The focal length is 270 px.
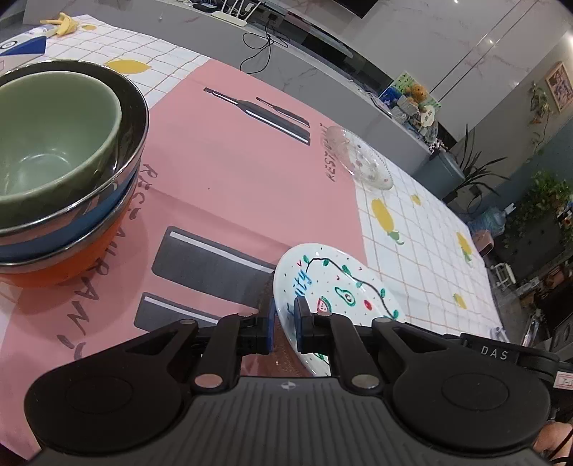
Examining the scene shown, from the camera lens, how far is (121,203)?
0.344 ft

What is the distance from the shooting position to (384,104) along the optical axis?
58.36 inches

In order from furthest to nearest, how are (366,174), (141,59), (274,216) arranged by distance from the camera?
(366,174) > (141,59) > (274,216)

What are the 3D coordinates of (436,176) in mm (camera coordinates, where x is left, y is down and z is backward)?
(-913, -388, -1432)

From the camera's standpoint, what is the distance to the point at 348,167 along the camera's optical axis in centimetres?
40.6

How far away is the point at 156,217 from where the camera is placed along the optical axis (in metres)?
0.189

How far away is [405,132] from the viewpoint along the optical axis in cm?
142.5

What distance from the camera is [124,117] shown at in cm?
10.2

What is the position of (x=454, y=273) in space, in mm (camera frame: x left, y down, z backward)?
(-325, 65, -445)

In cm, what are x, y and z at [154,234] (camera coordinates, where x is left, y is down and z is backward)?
(9.8, -0.4, -18.0)

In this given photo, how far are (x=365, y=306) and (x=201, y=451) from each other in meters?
0.200

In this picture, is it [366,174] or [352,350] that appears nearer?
[352,350]

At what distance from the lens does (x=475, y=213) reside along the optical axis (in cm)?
215.4

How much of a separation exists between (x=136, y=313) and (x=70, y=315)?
1.79 inches

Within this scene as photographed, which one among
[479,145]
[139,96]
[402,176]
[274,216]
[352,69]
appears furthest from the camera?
[479,145]

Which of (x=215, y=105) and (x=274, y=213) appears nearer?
(x=274, y=213)

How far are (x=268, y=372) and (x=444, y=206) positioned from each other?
676 millimetres

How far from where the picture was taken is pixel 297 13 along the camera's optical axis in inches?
44.14

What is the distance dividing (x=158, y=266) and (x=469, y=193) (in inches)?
101.32

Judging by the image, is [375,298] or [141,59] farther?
[141,59]

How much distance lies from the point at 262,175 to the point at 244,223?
76 mm

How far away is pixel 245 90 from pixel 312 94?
3.588 ft

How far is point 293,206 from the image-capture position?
0.284m
